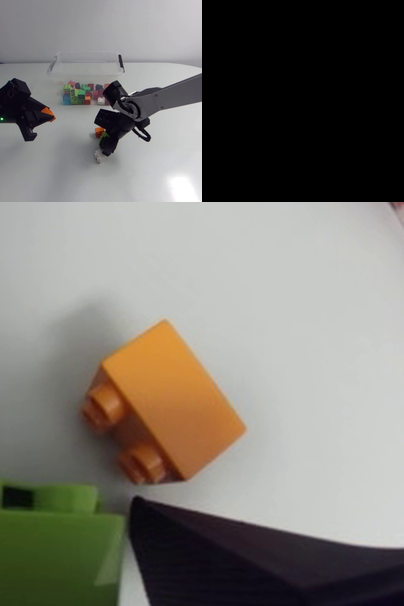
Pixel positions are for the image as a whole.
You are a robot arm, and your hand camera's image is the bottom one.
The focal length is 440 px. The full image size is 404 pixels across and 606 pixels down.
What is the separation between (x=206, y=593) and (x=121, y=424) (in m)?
0.046

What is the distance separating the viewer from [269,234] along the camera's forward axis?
0.156 m

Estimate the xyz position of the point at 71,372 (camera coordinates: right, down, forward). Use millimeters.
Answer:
(-36, -9, 119)

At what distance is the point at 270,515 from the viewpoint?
0.436 feet

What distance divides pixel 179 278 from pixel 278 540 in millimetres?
90

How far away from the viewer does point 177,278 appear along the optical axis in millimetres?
138

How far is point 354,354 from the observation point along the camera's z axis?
0.158 m

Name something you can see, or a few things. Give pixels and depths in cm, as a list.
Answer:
- green brick (22,570): 6.4 cm
- loose orange brick (166,410): 9.4 cm

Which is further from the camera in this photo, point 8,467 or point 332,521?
point 332,521

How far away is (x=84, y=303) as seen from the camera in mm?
125

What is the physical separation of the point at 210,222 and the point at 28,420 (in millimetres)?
93

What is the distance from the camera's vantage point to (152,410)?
0.092 m

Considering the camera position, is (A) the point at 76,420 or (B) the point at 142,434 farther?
(A) the point at 76,420

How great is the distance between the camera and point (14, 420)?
111 millimetres

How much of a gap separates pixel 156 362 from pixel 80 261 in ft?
0.179

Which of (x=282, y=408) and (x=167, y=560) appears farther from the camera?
(x=282, y=408)

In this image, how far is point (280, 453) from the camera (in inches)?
5.43

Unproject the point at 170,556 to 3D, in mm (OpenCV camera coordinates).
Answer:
(-6, 34, 95)
